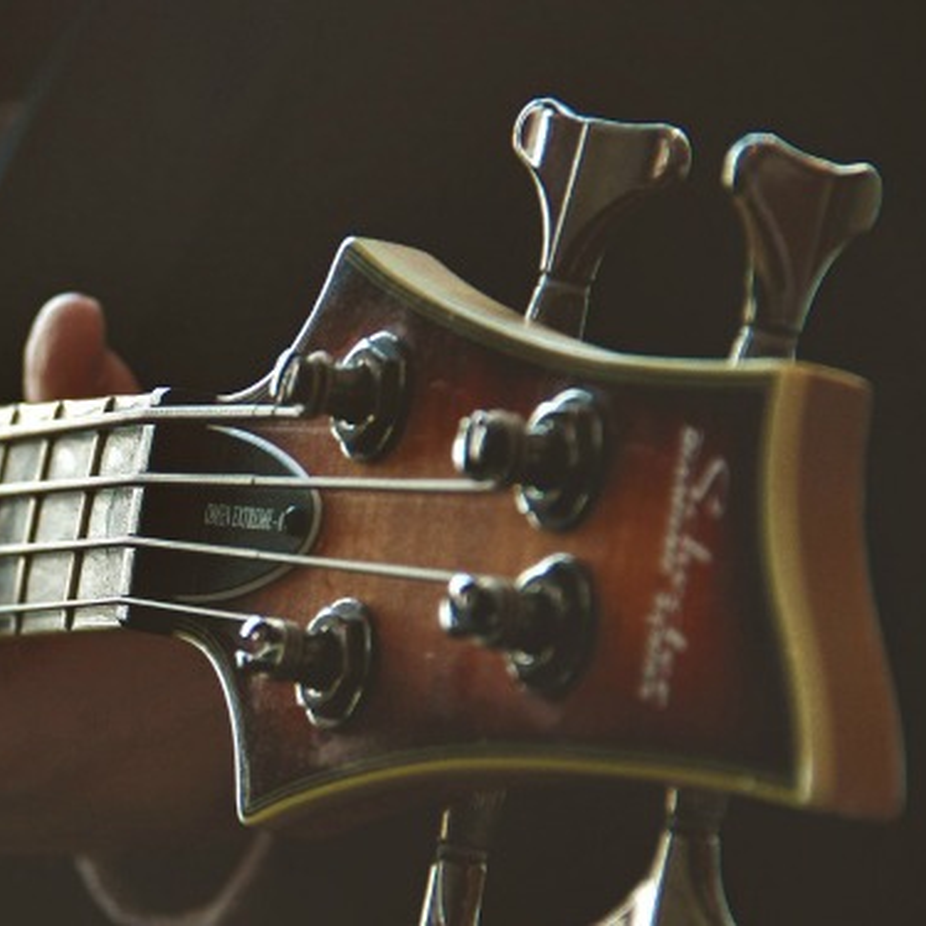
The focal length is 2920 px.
So how far away from us is the tuning peg at (586, 196) in this picture? Answer: Roughly 50.8 cm
I want the one farther from the camera, pixel (598, 495) or pixel (92, 443). Answer: Pixel (92, 443)
What is the Euclidean distance between the tuning peg at (586, 196) and pixel (598, 495)? Answer: Roughly 5.7 cm
Tell me the distance between the camera and pixel (480, 371). Answer: Roughly 51.6 cm
How far is pixel (171, 717) from me, looking through this camera? Answer: Roughly 67.2 cm
Measure how far pixel (92, 443) and pixel (171, 717) are from each other. Answer: Roughly 7.6 cm
